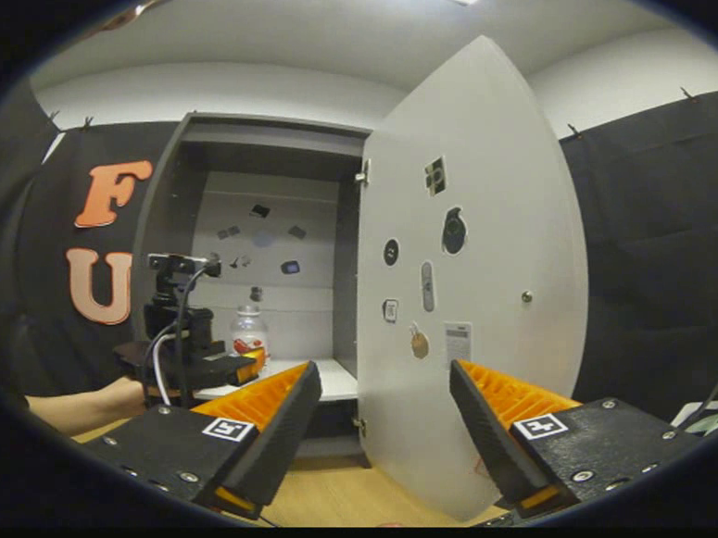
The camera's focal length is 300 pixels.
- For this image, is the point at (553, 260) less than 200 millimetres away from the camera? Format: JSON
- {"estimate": true}
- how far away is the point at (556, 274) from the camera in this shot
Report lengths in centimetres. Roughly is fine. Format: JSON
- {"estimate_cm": 15}
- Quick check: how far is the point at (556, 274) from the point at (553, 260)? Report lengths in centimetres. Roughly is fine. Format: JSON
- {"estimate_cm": 1}
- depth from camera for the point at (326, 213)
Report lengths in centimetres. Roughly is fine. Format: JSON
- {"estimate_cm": 81}
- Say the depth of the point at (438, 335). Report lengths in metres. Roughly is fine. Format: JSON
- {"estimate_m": 0.26}
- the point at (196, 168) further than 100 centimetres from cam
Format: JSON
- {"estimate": false}
